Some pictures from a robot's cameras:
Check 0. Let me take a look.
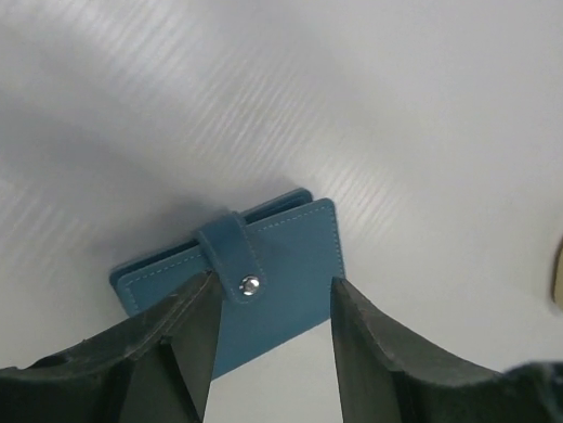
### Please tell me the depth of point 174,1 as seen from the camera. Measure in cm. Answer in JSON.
{"answer_cm": 16.4}

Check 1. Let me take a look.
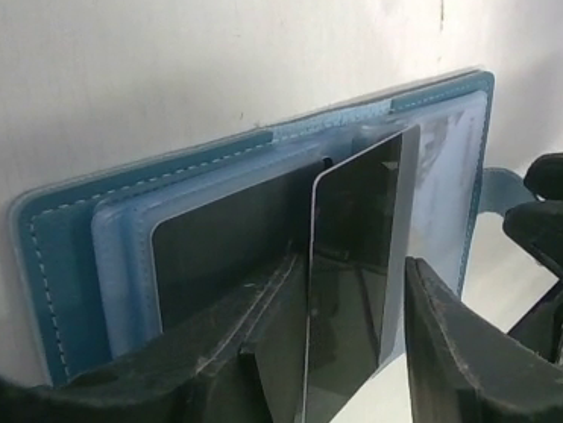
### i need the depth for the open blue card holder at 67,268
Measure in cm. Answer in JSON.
{"answer_cm": 11.8}

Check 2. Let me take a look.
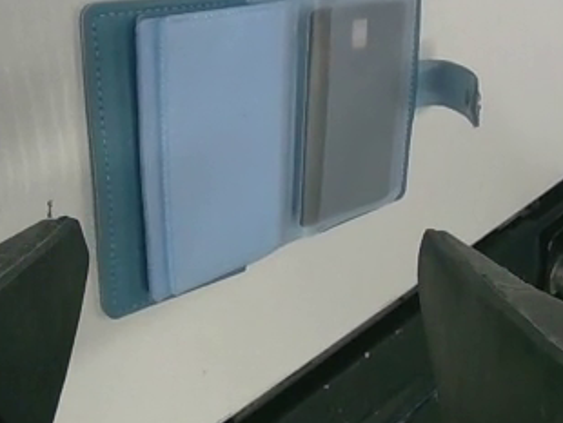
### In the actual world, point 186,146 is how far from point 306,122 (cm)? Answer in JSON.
{"answer_cm": 5.3}

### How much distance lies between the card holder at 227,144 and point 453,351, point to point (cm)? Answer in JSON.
{"answer_cm": 13.5}

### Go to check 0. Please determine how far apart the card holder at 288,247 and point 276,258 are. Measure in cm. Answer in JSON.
{"answer_cm": 0.8}

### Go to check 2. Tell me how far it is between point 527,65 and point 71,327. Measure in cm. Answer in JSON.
{"answer_cm": 32.0}

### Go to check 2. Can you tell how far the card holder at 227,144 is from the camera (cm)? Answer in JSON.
{"answer_cm": 24.0}

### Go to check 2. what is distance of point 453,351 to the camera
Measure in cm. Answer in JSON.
{"answer_cm": 12.2}

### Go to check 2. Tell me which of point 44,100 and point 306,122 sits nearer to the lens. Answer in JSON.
{"answer": "point 44,100"}

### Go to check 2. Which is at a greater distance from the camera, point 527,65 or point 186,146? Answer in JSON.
{"answer": "point 527,65"}

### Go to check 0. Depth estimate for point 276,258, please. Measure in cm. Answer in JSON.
{"answer_cm": 20.2}

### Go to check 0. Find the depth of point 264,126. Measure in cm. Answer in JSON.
{"answer_cm": 19.6}

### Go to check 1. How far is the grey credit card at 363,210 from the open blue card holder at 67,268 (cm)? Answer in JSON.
{"answer_cm": 7.8}

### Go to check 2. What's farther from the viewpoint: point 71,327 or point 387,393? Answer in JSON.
{"answer": "point 387,393"}

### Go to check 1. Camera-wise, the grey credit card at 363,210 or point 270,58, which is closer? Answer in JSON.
{"answer": "point 270,58"}

